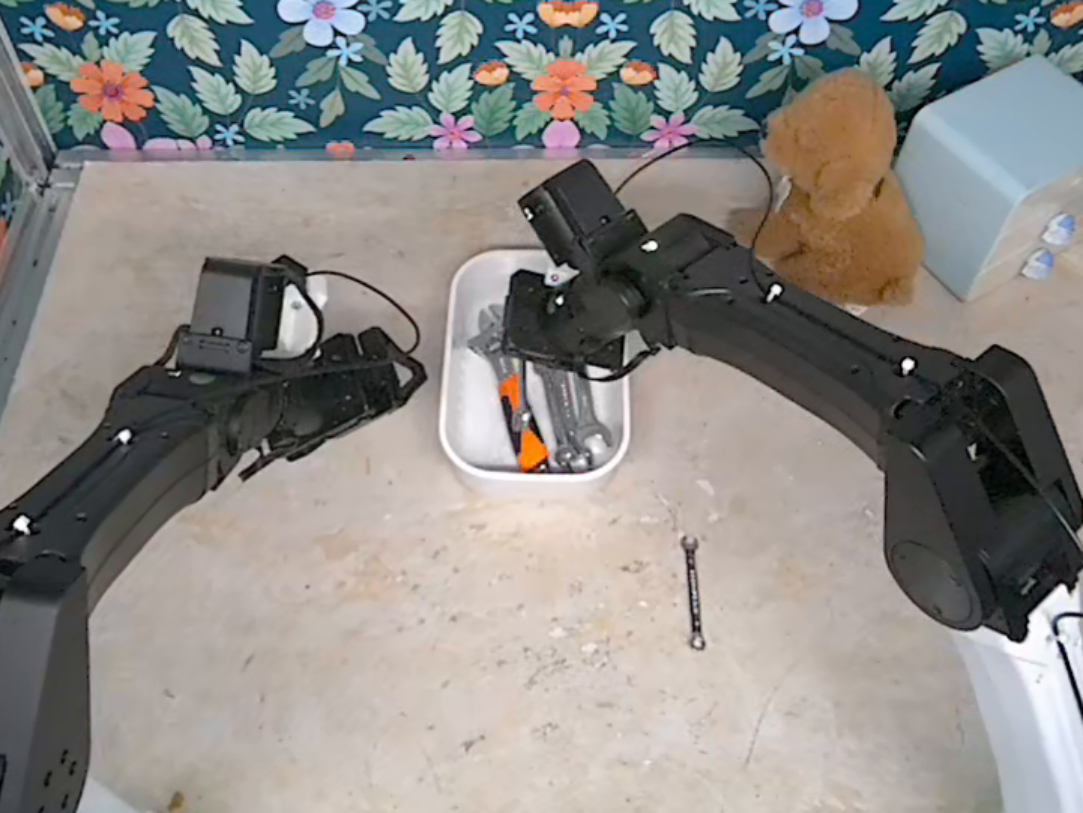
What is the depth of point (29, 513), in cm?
52.1
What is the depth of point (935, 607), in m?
0.59
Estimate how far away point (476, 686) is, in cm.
87.0
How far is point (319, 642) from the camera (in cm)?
89.5
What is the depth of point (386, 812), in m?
0.81
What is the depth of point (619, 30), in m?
1.15
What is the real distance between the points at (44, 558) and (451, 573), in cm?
48.5
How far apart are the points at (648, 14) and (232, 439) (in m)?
0.66
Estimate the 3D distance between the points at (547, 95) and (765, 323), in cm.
61.6
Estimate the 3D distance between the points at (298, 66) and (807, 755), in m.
0.81
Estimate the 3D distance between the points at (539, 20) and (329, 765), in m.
0.72
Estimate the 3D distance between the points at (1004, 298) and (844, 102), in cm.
28.4
